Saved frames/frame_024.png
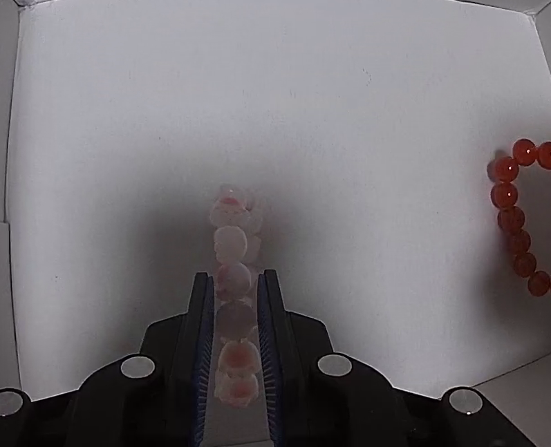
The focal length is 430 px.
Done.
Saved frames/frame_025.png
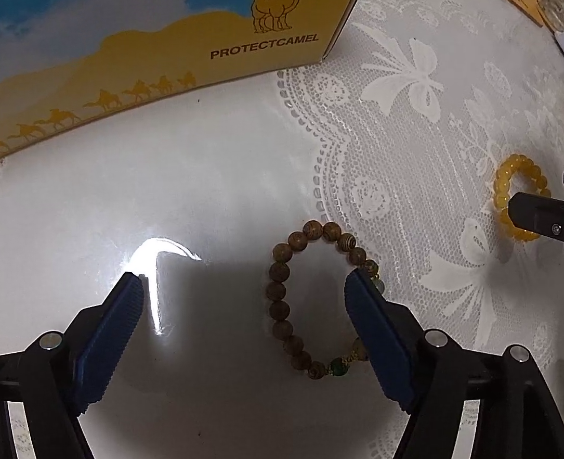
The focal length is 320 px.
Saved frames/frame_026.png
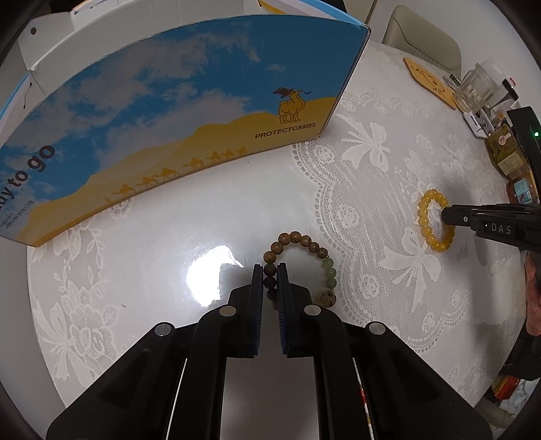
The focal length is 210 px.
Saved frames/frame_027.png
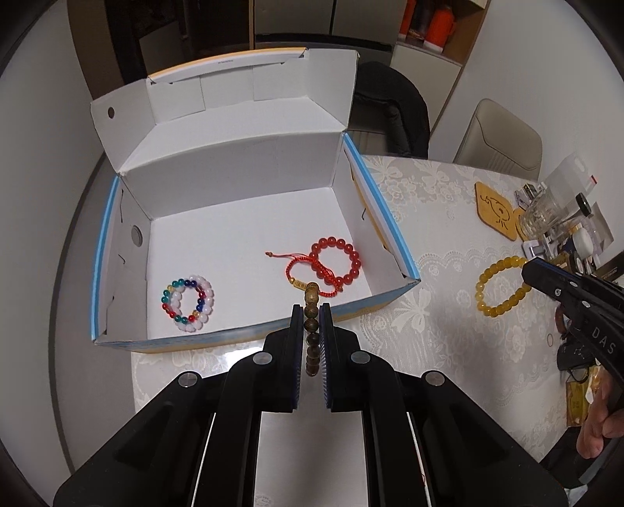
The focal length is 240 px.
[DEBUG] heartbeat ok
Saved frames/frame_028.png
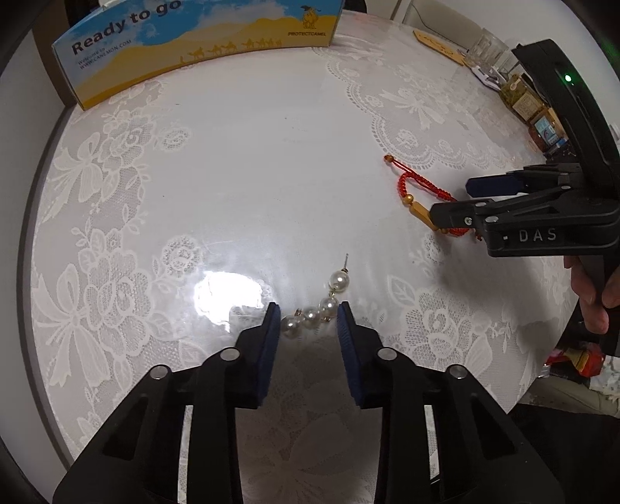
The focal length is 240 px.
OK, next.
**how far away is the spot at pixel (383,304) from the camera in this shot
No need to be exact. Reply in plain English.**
Roughly 0.14 m.

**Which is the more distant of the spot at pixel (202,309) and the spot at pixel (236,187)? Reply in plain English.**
The spot at pixel (236,187) is further.

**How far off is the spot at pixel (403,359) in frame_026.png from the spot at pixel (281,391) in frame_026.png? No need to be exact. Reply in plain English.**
Estimated: 0.11 m.

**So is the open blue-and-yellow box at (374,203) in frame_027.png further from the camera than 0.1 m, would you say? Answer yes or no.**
Yes

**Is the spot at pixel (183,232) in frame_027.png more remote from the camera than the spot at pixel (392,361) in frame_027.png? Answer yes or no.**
Yes

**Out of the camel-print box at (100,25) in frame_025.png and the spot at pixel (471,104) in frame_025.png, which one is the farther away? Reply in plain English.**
My answer is the spot at pixel (471,104) in frame_025.png.

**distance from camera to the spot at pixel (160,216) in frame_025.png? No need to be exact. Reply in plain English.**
That's 0.13 m.

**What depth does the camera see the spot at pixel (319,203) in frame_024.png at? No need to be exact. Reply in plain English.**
Around 0.19 m.

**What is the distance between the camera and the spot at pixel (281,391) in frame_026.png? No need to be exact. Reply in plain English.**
Around 0.12 m.

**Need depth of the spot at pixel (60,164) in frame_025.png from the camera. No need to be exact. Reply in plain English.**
Estimated at 0.12 m.

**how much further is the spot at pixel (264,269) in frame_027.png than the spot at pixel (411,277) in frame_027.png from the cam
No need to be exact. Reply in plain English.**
0.11 m more distance.

